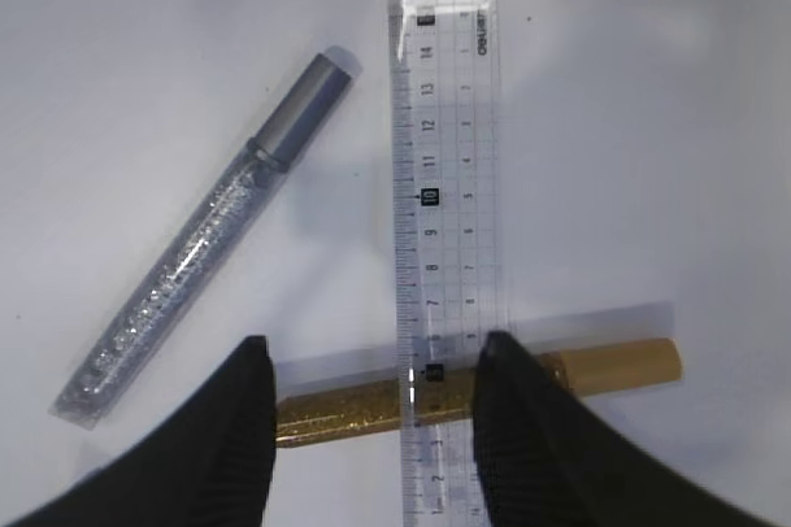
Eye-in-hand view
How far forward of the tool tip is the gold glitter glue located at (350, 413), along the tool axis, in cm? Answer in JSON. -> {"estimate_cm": 4.6}
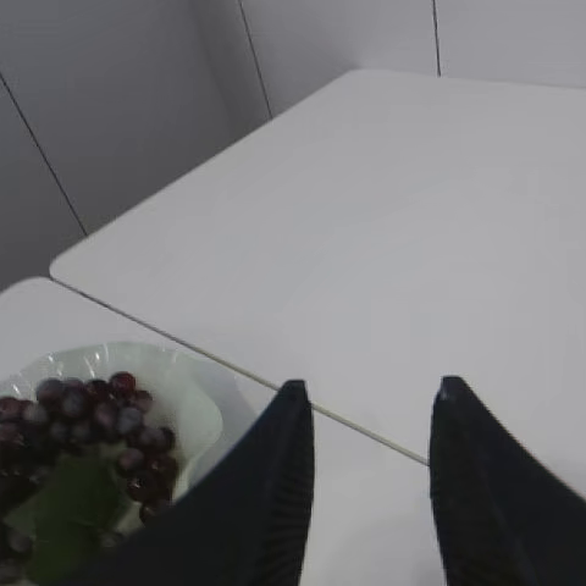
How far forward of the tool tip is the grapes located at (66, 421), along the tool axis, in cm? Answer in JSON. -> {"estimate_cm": 24.9}
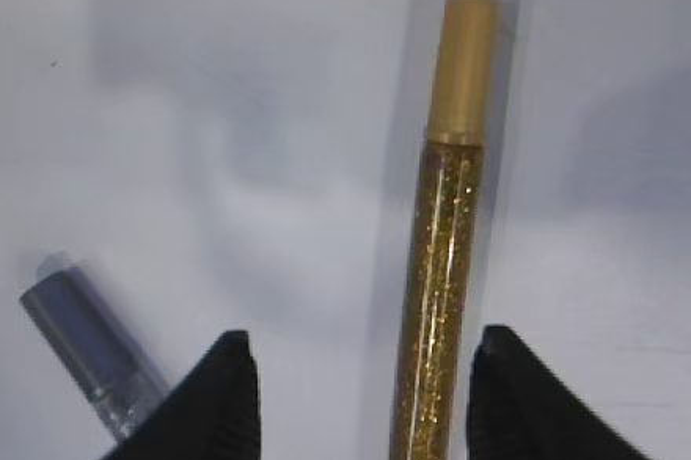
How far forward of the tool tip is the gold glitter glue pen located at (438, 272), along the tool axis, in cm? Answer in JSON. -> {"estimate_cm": 5.0}
